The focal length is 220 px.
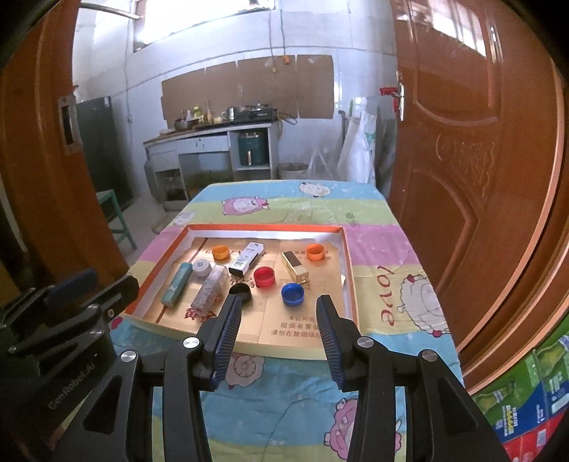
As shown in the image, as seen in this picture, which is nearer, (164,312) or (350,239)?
(164,312)

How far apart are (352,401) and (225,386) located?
13.5cm

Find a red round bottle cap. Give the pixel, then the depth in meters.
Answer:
(264, 276), 0.318 meters

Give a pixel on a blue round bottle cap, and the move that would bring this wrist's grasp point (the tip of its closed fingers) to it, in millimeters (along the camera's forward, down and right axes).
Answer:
(293, 294), offset (157, 30, 16)

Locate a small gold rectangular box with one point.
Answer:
(295,267)

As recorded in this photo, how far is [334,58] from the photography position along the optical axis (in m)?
1.435

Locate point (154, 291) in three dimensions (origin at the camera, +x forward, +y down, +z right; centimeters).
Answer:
(30.2, 7.6, -20.0)

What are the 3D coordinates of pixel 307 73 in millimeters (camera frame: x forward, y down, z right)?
(1561, -1566, 243)

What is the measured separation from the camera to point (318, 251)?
36.3 cm

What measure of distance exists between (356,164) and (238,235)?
120.8 centimetres

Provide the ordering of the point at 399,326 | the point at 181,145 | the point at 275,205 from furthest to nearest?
the point at 181,145 → the point at 275,205 → the point at 399,326

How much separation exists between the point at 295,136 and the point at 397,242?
71.11 inches

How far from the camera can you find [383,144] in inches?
54.52

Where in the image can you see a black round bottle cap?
(240, 291)

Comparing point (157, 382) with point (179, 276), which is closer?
point (157, 382)

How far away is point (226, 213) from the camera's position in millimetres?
509

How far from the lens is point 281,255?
1.122ft

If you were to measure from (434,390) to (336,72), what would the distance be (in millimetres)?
2236

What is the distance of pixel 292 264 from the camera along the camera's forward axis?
315mm

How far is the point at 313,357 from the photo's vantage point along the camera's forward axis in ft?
0.691

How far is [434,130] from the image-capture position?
543 mm
